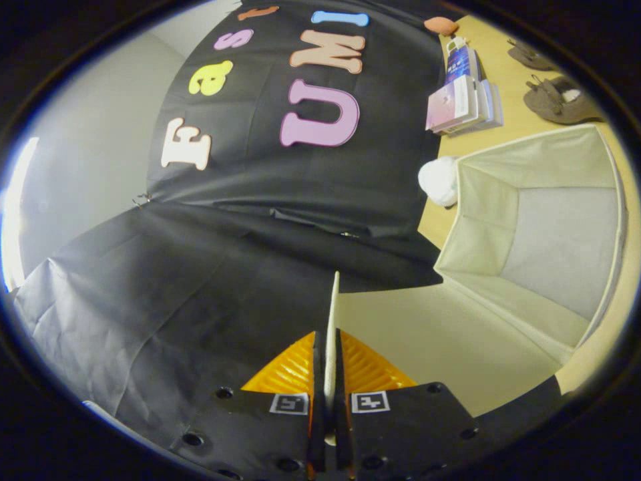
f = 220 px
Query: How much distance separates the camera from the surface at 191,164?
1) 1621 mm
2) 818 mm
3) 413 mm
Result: 2
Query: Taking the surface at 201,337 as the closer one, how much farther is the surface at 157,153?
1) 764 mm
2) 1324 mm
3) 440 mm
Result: 3
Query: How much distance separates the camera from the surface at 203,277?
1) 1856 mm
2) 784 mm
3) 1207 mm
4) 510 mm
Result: 4
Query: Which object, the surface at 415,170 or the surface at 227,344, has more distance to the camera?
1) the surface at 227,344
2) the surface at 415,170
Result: 2
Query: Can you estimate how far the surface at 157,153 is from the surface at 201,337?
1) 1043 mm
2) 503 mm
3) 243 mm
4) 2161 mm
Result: 1
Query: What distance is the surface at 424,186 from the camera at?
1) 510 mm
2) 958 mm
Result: 1
